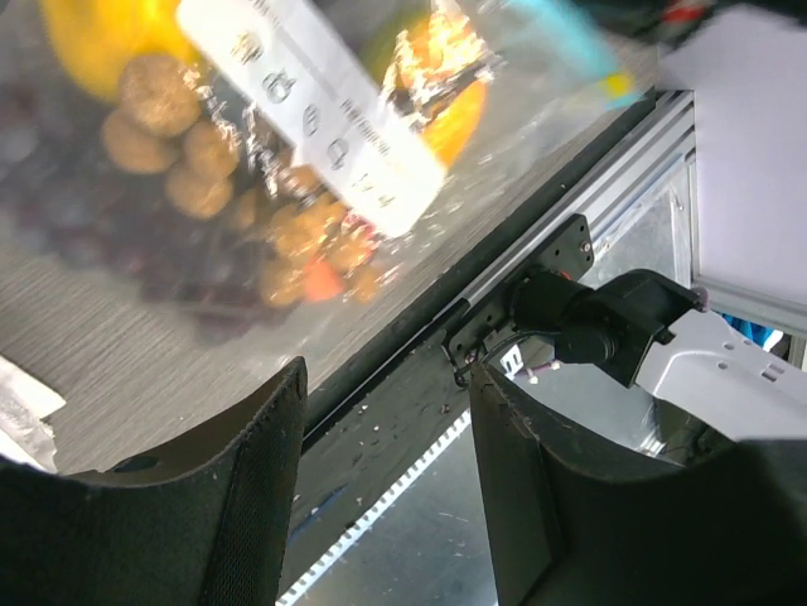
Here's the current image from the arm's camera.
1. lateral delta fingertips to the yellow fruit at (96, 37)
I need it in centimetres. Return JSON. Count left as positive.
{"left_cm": 14.1}
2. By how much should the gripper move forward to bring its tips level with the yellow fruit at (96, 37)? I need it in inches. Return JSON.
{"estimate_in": 6.5}
